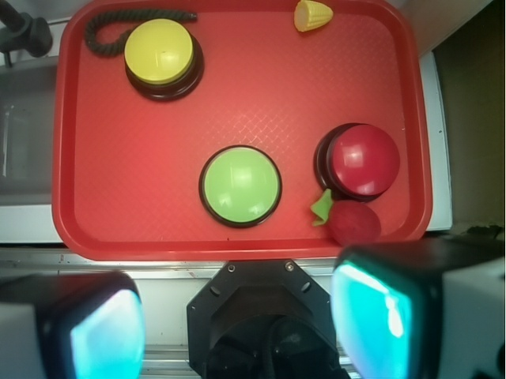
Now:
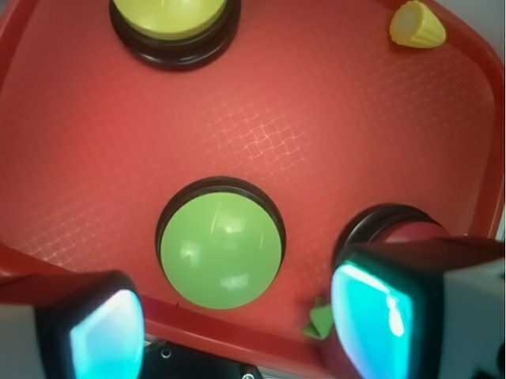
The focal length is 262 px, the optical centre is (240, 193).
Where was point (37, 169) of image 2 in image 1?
[115, 185]
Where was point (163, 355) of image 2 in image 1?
[230, 270]
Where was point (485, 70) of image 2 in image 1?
[372, 19]
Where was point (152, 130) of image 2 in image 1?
[176, 137]
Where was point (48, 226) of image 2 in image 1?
[132, 217]
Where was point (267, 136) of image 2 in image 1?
[245, 116]
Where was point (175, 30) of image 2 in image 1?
[171, 75]
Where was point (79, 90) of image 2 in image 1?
[125, 130]
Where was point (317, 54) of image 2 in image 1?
[256, 57]
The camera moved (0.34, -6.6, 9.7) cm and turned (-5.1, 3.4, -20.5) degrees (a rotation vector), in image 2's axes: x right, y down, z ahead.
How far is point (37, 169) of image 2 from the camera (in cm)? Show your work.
Same point in image 1: (115, 185)
Lens distortion: too large to triangulate
Depth by eye ≈ 17.0 cm
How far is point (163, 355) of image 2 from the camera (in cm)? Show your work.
Same point in image 1: (230, 270)
Lens distortion: too large to triangulate
Depth by eye ≈ 17.0 cm
